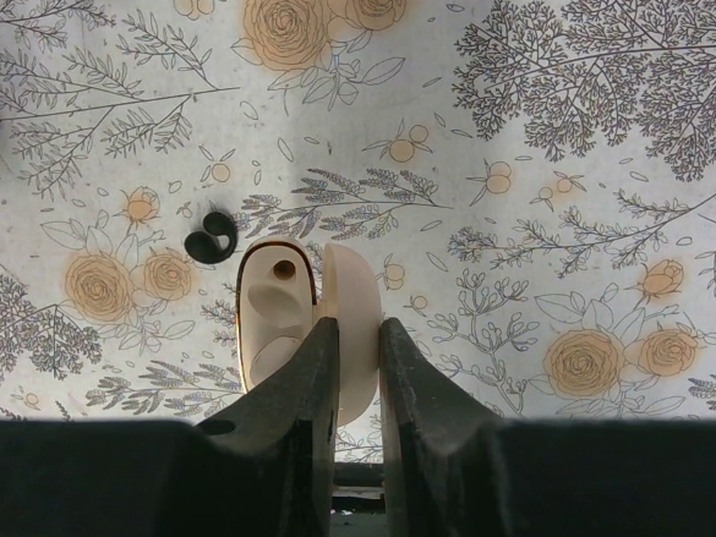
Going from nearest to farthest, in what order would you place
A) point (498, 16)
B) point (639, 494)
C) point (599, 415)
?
point (639, 494), point (498, 16), point (599, 415)

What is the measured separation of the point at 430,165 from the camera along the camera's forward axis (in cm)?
24.9

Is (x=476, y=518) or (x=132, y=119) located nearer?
(x=476, y=518)

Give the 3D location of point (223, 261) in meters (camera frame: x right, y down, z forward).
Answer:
(-0.068, -0.004, 0.270)

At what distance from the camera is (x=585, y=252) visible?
25.3 cm

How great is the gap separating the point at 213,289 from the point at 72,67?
0.417 ft

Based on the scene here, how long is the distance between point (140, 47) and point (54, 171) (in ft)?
0.263

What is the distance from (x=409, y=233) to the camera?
0.852ft

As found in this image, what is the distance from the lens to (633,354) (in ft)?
0.871

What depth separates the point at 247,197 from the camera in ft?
0.865

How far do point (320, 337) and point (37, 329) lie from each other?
0.249 m

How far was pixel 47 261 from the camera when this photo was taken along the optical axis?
0.943 ft

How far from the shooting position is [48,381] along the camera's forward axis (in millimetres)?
312

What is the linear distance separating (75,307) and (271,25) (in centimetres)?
18.6

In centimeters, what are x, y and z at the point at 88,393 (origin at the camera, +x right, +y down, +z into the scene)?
(-15.8, 7.3, 31.1)

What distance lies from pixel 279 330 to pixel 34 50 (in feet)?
0.679

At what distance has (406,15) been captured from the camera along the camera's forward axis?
23.0cm

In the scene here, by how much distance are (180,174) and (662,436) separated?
26.1 centimetres

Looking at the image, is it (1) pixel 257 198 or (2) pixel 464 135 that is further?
(1) pixel 257 198

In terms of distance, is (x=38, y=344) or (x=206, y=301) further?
(x=38, y=344)

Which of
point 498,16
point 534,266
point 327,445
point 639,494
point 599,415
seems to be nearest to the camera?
point 639,494

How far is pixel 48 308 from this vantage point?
0.297m

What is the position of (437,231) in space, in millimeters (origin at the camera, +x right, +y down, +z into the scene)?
(39, -18, 258)
